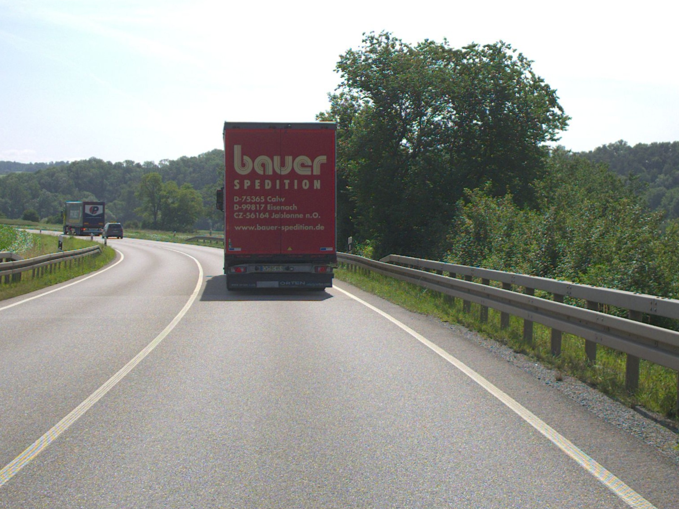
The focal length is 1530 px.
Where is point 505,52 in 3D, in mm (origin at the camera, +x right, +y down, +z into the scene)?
(6386, -7692, 58799)

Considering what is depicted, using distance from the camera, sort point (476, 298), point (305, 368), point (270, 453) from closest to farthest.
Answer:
1. point (270, 453)
2. point (305, 368)
3. point (476, 298)

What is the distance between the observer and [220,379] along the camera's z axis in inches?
582

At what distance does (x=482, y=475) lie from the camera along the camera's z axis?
361 inches

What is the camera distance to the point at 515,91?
58.3 m

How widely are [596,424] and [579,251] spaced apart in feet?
85.2

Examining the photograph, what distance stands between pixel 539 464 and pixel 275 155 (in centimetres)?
2474

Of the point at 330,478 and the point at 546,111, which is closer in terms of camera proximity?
the point at 330,478

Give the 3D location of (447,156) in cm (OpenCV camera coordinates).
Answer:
(407, -369, 5786)

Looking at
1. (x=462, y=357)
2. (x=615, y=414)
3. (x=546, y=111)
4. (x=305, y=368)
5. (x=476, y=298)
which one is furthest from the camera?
(x=546, y=111)

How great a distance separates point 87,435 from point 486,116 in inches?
1927

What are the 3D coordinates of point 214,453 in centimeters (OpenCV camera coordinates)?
(-83, 130, 1010)

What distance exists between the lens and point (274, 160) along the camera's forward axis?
33949mm

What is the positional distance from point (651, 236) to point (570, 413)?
76.5 ft

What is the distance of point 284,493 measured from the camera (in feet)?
28.3

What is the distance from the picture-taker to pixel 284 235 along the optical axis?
34.0 m

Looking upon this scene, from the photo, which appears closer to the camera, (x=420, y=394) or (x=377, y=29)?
(x=420, y=394)

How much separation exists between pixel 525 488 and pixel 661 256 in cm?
2364

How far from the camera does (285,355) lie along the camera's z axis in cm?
1751

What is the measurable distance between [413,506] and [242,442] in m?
2.64

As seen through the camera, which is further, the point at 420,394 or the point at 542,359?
the point at 542,359

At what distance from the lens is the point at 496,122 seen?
58.8m

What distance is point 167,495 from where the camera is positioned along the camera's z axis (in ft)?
28.0
